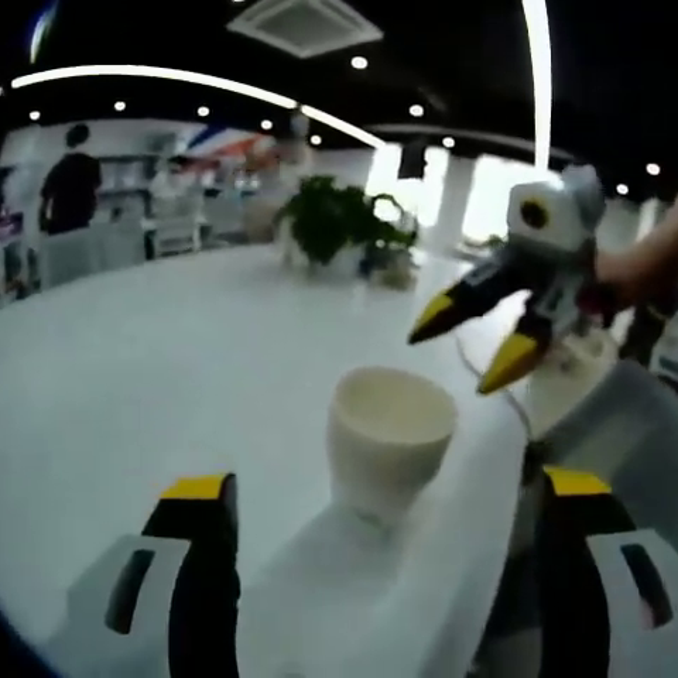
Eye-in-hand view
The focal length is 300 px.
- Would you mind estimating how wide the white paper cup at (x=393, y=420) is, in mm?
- Probably around 65mm.
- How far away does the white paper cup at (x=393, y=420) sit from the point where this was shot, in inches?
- Estimated at 6.4in.
